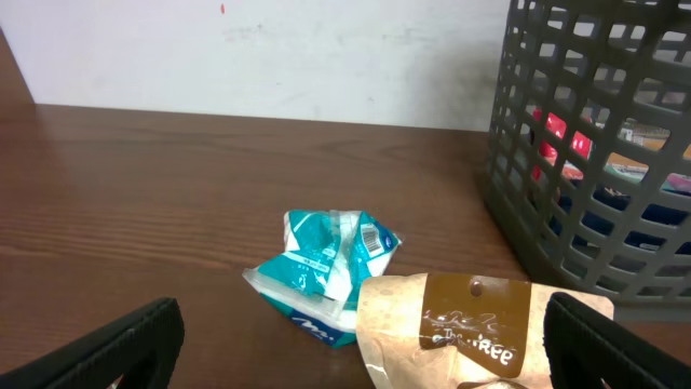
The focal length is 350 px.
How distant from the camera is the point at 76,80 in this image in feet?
1.98

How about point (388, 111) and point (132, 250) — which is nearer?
point (132, 250)

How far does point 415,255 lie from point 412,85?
13.07 inches

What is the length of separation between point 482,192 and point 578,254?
7.73 inches

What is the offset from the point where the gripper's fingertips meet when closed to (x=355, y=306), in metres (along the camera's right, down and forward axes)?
(0.006, 0.043, 0.148)

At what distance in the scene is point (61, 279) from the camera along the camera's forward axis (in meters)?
0.30

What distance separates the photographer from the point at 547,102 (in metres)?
0.27

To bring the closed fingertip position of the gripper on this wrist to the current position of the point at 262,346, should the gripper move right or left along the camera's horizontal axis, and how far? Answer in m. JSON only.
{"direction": "left", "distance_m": 0.061}

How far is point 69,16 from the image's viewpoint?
0.55 m

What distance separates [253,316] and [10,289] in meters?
0.20

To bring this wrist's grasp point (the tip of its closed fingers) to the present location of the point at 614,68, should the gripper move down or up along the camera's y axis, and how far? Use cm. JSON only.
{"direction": "up", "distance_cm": 10.9}

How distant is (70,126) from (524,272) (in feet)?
2.21

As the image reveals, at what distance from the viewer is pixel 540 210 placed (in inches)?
11.65

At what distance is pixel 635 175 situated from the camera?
216mm

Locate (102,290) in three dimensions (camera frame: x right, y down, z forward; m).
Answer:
(-0.206, 0.080, 0.291)

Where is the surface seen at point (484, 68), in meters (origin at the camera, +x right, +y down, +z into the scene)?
(0.215, -0.200, 0.550)

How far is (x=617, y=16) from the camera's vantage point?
0.647ft

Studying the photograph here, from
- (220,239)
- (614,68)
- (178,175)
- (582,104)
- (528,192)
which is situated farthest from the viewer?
(178,175)

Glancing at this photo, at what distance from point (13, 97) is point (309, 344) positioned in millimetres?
689

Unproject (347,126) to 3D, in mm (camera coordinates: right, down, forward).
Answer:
(-1, -116, 599)

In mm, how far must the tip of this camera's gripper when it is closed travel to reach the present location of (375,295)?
145

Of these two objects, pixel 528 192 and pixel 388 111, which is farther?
pixel 388 111

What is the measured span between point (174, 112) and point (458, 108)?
495mm

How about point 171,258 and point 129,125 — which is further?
point 129,125

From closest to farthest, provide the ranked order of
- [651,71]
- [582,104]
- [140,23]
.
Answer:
[651,71], [582,104], [140,23]

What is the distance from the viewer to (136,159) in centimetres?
47.5

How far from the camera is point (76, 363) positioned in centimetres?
6.1
